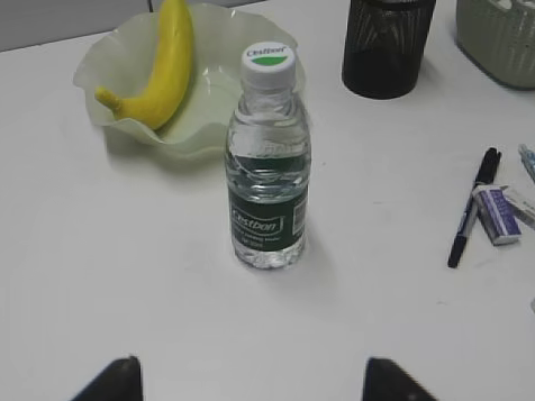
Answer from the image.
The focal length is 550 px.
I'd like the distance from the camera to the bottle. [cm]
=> 34.6
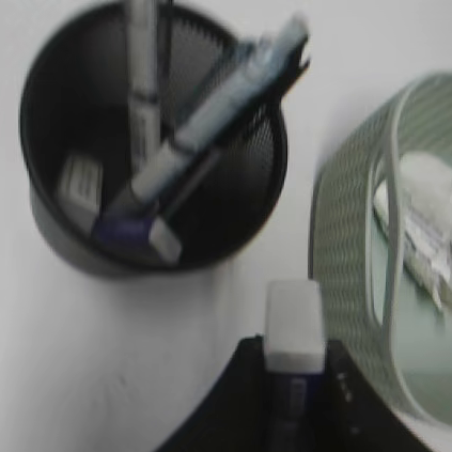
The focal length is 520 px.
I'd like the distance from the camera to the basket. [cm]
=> 22.6
